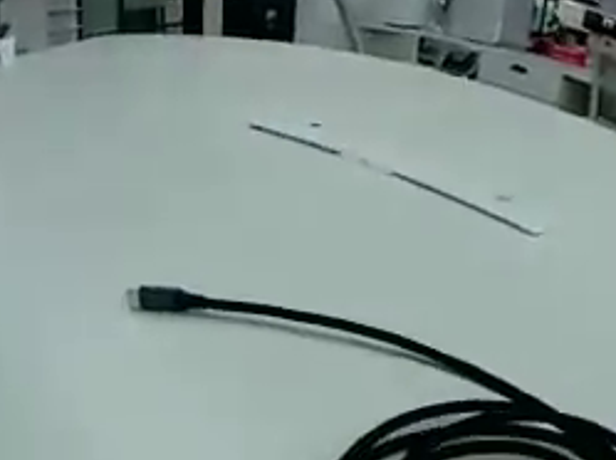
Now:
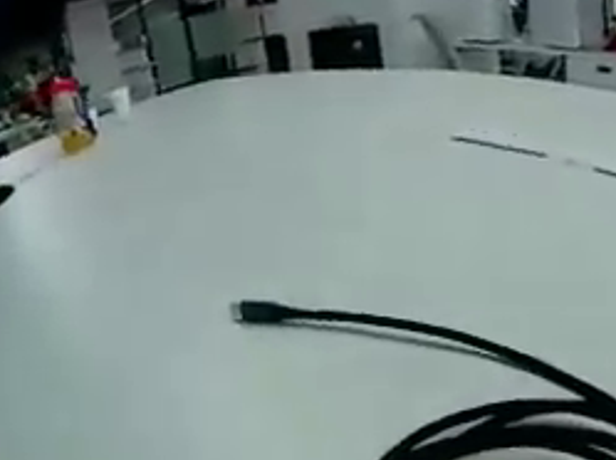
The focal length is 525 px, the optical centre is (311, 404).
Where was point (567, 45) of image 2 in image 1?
[485, 40]
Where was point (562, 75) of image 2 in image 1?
[476, 71]
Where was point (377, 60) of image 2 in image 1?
[288, 33]
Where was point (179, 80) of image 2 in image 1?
[100, 28]
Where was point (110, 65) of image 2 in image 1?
[37, 5]
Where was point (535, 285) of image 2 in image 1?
[165, 346]
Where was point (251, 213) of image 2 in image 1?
out of view
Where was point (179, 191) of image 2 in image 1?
out of view
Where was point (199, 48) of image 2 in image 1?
out of view
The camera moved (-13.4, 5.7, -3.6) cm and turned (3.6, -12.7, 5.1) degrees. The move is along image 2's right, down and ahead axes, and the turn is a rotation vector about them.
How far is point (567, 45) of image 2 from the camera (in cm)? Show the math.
Same point in image 1: (485, 40)
Lens distortion: too large to triangulate
Estimated depth ~ 178.8 cm
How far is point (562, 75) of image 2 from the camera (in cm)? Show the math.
Same point in image 1: (476, 71)
Lens distortion: too large to triangulate
Estimated depth ~ 192.2 cm
